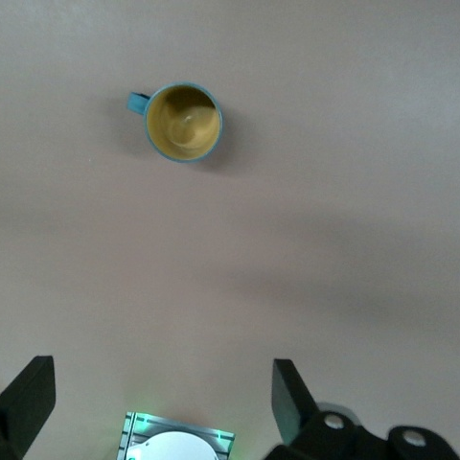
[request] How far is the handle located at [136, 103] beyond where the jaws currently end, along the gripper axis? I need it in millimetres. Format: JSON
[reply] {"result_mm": 277}
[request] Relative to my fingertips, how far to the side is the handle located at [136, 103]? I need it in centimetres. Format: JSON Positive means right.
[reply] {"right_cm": -4.8}
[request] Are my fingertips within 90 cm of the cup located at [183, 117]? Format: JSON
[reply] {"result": true}
